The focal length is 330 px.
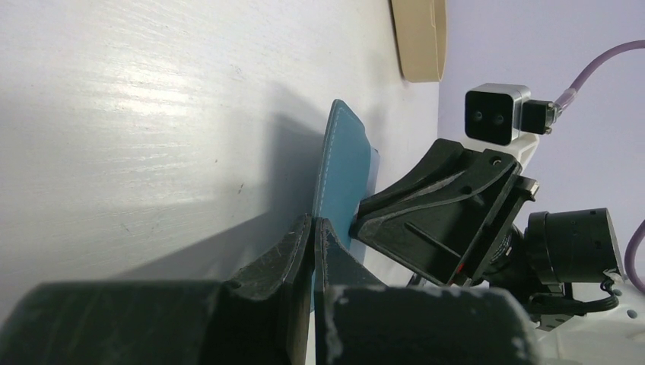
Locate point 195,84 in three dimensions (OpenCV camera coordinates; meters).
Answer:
(-0.049, -0.038, 0.122)

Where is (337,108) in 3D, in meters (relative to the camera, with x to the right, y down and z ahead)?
(0.005, -0.035, 0.146)

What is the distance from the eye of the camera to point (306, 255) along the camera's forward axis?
107 mm

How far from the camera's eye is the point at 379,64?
32.0cm

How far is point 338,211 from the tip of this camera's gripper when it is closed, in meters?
0.022

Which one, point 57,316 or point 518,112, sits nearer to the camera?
point 57,316

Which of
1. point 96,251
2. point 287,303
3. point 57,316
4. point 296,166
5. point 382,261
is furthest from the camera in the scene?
point 382,261

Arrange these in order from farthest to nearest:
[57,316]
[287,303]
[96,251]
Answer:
[96,251], [287,303], [57,316]

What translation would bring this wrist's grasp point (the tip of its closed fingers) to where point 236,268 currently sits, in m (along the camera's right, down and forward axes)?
(-0.036, 0.020, -0.003)

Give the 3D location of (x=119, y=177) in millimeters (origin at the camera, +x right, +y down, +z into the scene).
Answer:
(-62, -3, 97)

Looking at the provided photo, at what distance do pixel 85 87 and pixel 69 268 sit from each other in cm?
4.9

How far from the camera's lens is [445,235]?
0.214 metres

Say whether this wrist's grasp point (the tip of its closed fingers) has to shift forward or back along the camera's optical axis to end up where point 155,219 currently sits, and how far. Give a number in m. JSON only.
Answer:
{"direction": "back", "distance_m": 0.040}

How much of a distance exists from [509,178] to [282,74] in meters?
0.159

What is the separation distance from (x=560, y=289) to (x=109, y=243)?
0.325m

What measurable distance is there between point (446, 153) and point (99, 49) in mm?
221

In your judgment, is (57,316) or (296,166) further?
(296,166)

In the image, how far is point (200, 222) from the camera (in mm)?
127

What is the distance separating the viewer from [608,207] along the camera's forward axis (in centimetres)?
62.3

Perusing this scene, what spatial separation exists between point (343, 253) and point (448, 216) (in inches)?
5.33

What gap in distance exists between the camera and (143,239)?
0.345 ft

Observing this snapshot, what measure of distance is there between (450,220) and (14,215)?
206 mm

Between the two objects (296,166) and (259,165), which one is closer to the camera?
(259,165)

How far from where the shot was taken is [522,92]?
24.3cm

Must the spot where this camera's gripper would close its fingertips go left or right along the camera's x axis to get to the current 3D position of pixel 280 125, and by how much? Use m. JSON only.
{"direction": "left", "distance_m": 0.020}

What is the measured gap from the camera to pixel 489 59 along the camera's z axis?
0.686 metres

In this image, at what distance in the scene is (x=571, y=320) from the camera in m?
0.310
